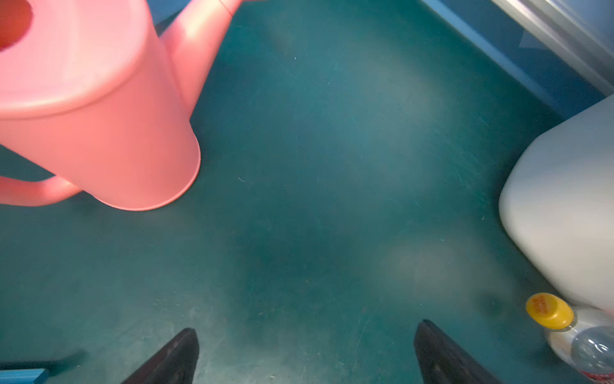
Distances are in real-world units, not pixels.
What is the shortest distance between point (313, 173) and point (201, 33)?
0.452 ft

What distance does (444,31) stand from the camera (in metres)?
0.34

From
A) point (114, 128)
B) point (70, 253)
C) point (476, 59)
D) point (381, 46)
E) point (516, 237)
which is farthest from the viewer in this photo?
point (476, 59)

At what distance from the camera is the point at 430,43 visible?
326 millimetres

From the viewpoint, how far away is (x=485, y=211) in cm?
26.9

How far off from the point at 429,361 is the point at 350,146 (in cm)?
20.5

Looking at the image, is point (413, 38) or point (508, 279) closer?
point (508, 279)

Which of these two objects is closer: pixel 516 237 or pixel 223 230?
pixel 223 230

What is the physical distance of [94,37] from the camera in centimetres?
8.8

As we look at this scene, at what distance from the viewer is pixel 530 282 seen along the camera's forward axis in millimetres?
258

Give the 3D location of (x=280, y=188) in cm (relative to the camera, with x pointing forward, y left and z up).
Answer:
(21.5, 2.3, 1.7)

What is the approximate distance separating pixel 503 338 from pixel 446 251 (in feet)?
0.34

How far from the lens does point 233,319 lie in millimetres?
177

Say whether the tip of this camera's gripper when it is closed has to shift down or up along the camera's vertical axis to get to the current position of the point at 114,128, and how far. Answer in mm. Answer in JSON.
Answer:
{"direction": "up", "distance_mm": 86}

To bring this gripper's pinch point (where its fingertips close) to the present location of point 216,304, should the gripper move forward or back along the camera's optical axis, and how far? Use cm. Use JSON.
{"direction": "forward", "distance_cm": 8.3}

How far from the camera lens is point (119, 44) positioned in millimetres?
91

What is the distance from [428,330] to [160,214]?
20.2cm

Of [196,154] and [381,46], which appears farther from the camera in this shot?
[381,46]

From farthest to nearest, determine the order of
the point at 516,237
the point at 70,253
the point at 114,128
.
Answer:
1. the point at 516,237
2. the point at 70,253
3. the point at 114,128

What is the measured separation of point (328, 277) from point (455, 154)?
231mm

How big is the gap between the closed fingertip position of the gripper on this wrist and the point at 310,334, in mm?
108

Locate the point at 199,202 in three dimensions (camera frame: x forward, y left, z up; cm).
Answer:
(19.4, 9.4, 0.3)

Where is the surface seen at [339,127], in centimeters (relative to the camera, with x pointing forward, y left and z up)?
(25.0, -4.3, 8.6)

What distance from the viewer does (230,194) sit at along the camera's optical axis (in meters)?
0.20

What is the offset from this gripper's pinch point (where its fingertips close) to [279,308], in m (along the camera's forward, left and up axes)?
(0.093, 0.019, -0.032)

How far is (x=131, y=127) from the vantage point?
110 millimetres

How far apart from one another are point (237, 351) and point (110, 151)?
0.16 metres
